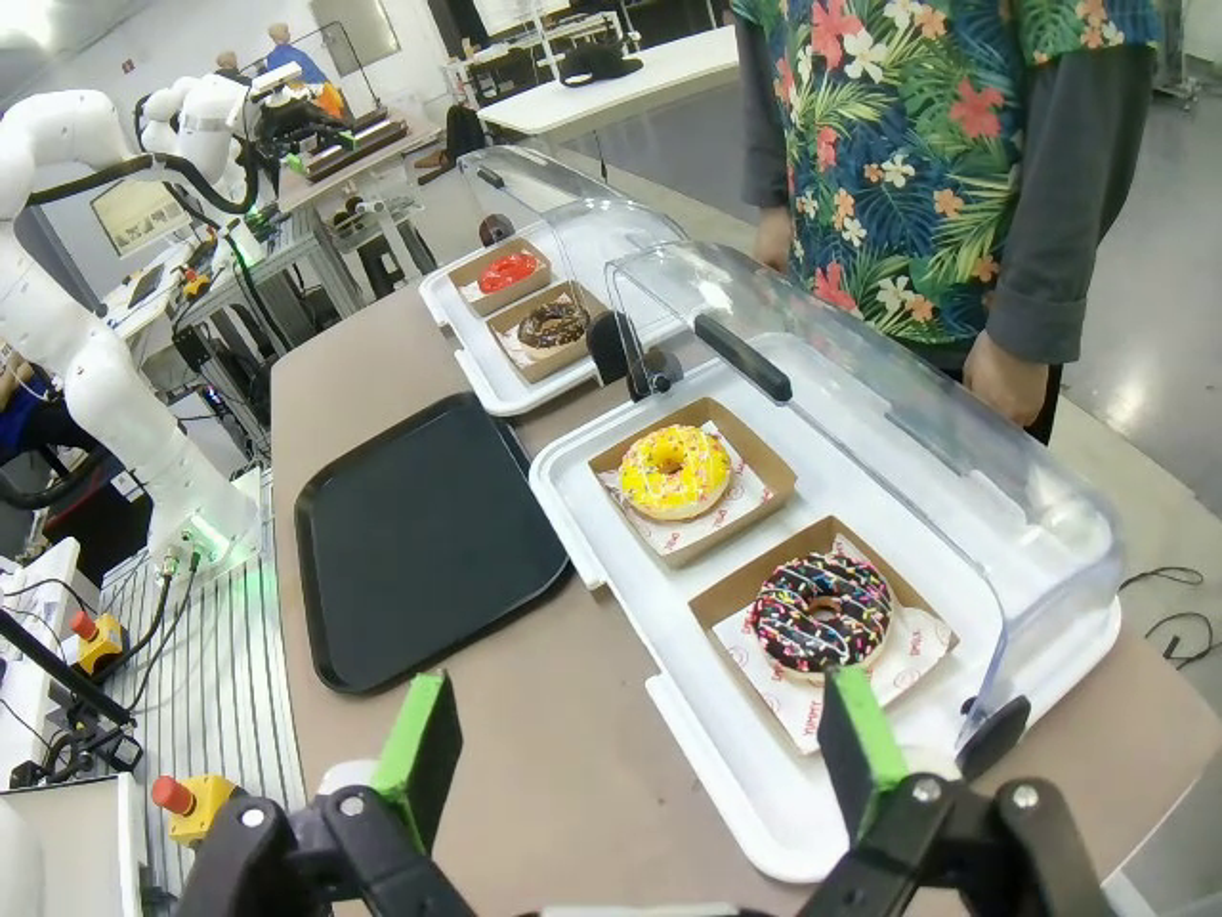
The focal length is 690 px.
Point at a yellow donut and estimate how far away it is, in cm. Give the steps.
Pixel: (676, 469)
Edges: (619, 473), (730, 473)
Size in pixels = 730 - 619 = 111 px
Physical size ~ 9.4 cm
Depth = focal length * physical size / size in pixels = 690 * 9.4 / 111 = 58.4 cm
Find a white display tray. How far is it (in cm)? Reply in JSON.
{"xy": [774, 801], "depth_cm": 38.3}
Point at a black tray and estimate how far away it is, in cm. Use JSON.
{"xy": [426, 539], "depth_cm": 65.3}
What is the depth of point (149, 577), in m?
1.003
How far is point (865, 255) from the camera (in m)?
0.622
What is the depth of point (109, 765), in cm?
70.2
